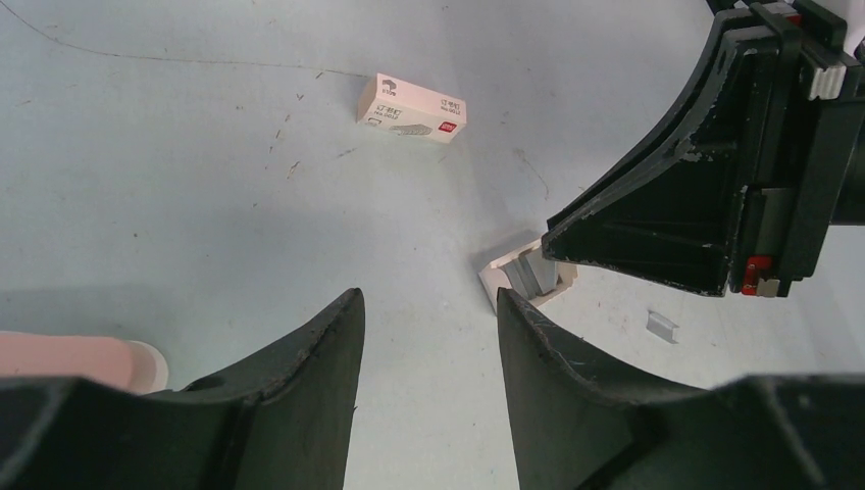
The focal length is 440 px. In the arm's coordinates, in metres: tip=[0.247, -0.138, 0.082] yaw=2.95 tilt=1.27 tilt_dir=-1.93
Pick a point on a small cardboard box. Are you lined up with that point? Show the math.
Small cardboard box: at (401, 107)
Going straight down, the gripper lands at: (359, 331)
Offset right in the image ≈ 0.006 m
Offset up in the image ≈ 0.112 m
Image right, in the arm's axes = (cos(yaw), sin(yaw)) = (cos(2.95), sin(2.95)) = (-0.982, 0.190)
Image up, in the arm's axes = (-sin(yaw), cos(yaw)) = (-0.190, -0.982)
Move = offset right · image right + offset up · image up = 0.006 · (-0.982, 0.190) + 0.112 · (-0.190, -0.982) = (-0.027, -0.109) m
New position = tip + move = (0.247, -0.138) + (-0.027, -0.109) = (0.220, -0.247) m
Length of the move = √((-0.027)² + (-0.109)²) = 0.112 m
Lined up (within 0.02 m)? 0.112 ≥ 0.02, so no
